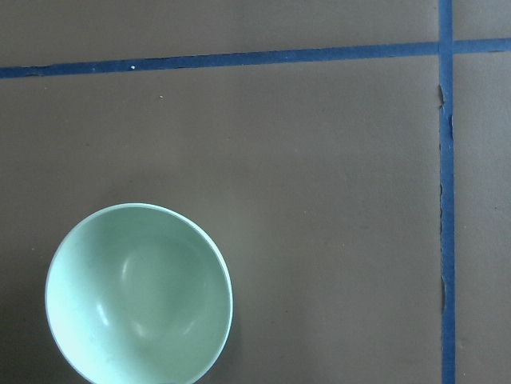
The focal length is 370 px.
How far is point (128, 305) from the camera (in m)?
0.300
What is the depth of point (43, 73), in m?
0.321
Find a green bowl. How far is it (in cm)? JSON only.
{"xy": [139, 292], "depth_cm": 30.1}
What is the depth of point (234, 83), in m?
0.305
